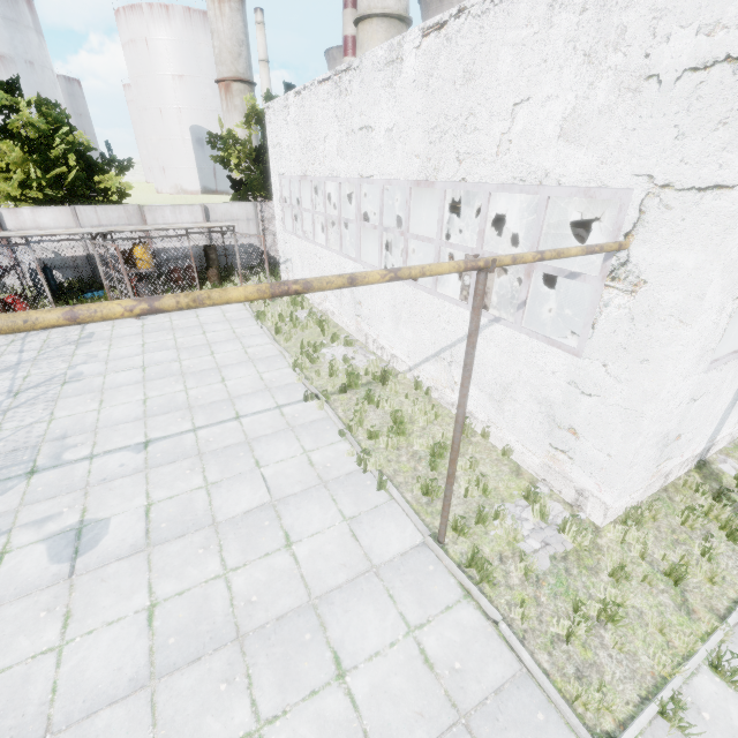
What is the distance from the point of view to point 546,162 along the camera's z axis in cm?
580

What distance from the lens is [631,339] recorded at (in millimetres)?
5270

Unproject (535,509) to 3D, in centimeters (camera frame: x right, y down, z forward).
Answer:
(282, 237, 625)

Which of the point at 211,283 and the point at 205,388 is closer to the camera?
the point at 205,388

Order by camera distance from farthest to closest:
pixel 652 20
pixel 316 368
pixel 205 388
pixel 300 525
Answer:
pixel 316 368 > pixel 205 388 > pixel 300 525 > pixel 652 20

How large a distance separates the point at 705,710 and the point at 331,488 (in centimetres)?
560

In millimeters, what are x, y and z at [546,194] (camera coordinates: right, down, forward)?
(2856, -2818, 5953)

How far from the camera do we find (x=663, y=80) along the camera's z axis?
4.34 metres

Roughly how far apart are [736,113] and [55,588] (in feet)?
33.9

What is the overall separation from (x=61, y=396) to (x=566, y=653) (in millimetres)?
12213

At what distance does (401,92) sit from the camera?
8406 millimetres

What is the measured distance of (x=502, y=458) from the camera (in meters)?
7.87

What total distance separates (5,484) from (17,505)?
816 millimetres

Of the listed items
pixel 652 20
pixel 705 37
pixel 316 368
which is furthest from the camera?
pixel 316 368

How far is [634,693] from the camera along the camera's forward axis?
14.2 ft

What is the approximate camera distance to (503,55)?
6039mm

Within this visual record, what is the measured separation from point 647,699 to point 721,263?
5118mm

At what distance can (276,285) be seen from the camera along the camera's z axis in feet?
9.62

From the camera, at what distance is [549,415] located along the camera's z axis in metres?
6.79

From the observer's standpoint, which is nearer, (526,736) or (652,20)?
(526,736)

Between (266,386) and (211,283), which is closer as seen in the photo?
(266,386)

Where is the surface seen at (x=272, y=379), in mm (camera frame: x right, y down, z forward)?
(-2795, 318, 10711)

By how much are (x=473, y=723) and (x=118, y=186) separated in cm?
2446
